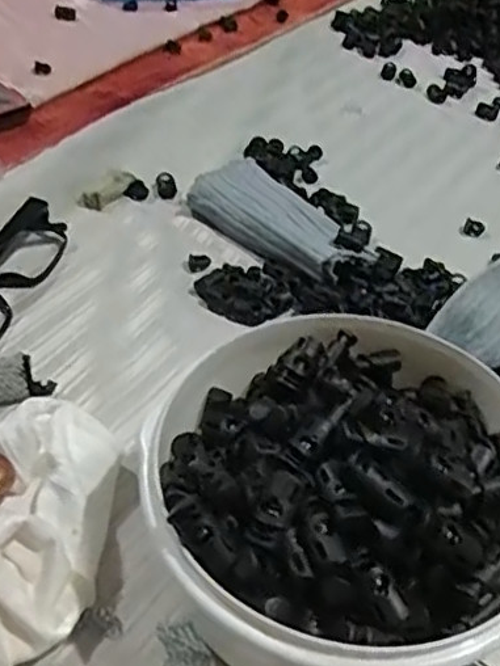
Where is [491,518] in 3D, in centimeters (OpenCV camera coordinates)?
(9.1, 7.0, 27.4)

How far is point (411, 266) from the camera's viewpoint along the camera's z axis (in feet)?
1.588

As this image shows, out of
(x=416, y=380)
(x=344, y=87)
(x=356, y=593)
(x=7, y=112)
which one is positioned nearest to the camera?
(x=356, y=593)

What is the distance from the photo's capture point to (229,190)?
1.636 ft

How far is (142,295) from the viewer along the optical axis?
452 millimetres

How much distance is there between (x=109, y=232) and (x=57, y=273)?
0.052 metres

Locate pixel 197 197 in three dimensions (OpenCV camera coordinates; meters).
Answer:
(-0.035, -0.092, 0.507)

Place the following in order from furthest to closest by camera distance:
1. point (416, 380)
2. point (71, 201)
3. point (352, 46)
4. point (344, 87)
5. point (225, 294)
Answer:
point (352, 46), point (344, 87), point (71, 201), point (225, 294), point (416, 380)

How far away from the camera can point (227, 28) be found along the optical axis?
77.3 centimetres

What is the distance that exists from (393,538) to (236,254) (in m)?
0.272

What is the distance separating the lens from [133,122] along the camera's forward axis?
590mm

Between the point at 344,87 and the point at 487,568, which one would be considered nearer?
the point at 487,568

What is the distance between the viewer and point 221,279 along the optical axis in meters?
0.456

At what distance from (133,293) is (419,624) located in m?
0.269

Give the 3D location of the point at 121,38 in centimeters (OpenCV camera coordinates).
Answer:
(-12.7, -29.2, 75.1)

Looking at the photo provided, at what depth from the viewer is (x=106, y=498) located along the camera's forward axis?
0.341 metres

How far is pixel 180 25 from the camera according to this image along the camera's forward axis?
81.1 cm

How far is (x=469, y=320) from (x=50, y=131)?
37.3 cm

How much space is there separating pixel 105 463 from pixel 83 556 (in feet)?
0.159

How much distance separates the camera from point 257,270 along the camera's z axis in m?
0.471

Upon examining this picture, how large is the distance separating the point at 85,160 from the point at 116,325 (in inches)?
6.42

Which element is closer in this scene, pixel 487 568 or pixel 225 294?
pixel 487 568

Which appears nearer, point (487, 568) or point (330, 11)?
point (487, 568)
